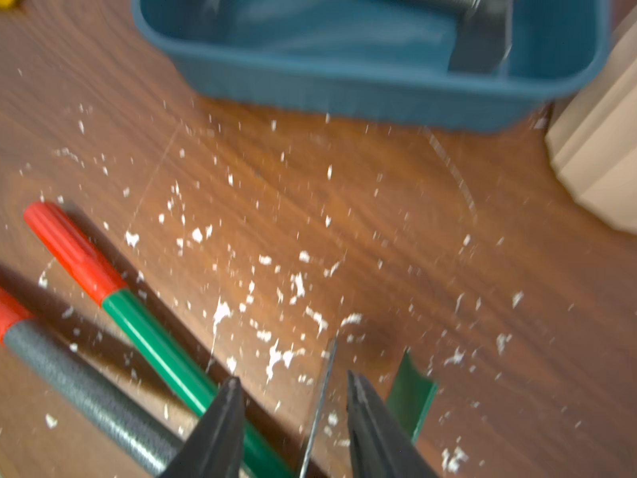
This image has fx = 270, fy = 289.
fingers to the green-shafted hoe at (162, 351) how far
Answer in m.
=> 0.145 m
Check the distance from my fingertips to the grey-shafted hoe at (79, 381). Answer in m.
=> 0.174 m
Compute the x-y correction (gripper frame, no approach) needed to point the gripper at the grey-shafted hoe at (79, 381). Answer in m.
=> left 0.147 m, down 0.072 m
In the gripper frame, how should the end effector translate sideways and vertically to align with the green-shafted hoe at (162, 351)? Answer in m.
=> left 0.099 m, down 0.069 m
